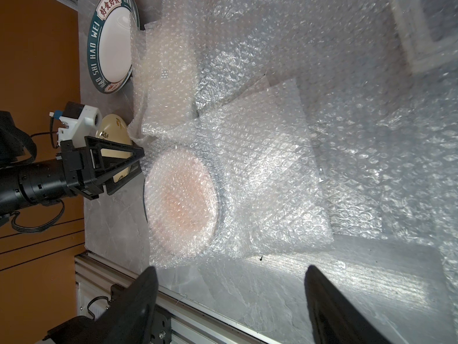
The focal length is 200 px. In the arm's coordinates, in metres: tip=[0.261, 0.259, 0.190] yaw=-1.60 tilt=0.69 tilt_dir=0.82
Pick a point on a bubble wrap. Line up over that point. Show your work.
Bubble wrap: pixel (249, 141)
Going straight down, the gripper lands at: (306, 207)
Error right in the image ~ -0.079 m
Error up in the image ~ 0.080 m
Image right, in the arm's axes = (cos(yaw), sin(yaw)) = (cos(-1.60), sin(-1.60)) = (-0.029, -1.000)
Image up, in the arm's axes = (-sin(yaw), cos(yaw)) = (1.000, -0.029)
Move = error right * image right + error up * image up = -0.079 * (-0.029, -1.000) + 0.080 * (1.000, -0.029) = (0.082, 0.077) m
Goal = tip + move = (0.261, 0.259) + (0.082, 0.077) = (0.343, 0.336) m
Length of the move = sqrt(0.082**2 + 0.077**2) = 0.112 m
Lined up before the move (within 0.02 m)? 0.112 >= 0.02, so no
